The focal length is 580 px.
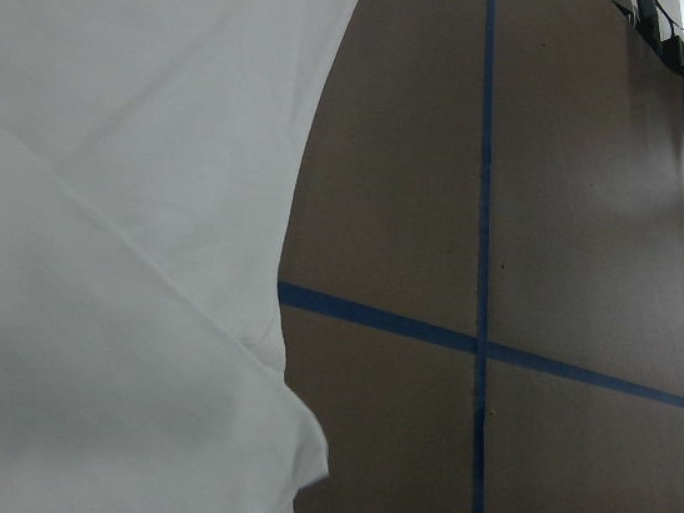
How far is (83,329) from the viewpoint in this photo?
19.3 centimetres

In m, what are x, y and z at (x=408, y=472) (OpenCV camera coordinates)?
(0.033, 0.108, 0.293)

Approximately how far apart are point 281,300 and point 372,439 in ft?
0.272

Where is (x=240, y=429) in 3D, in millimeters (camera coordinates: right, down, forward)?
(-39, 66, 225)

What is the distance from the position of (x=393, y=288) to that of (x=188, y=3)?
167 millimetres

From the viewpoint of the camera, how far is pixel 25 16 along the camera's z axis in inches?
7.93

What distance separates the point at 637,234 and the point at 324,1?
1.295 feet

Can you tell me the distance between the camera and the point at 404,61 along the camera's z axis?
1.135ft

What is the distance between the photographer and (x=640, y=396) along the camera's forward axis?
493mm

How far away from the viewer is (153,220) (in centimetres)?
21.7

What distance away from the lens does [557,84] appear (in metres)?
0.483

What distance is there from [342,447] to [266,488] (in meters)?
0.048

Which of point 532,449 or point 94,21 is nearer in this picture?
point 94,21

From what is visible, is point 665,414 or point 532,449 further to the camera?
point 665,414

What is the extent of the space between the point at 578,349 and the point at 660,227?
0.242m

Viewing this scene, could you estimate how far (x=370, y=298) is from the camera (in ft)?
0.968

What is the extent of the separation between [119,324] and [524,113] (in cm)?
34.5

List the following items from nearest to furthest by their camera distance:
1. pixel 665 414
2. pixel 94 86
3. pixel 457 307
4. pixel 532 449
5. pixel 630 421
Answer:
pixel 94 86, pixel 457 307, pixel 532 449, pixel 630 421, pixel 665 414

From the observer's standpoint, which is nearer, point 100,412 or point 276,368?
point 100,412

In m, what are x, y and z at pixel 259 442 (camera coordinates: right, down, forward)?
(-0.032, 0.073, 0.230)

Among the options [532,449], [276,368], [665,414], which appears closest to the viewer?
[276,368]

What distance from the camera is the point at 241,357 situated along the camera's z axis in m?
0.229

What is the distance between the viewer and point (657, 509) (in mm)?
480
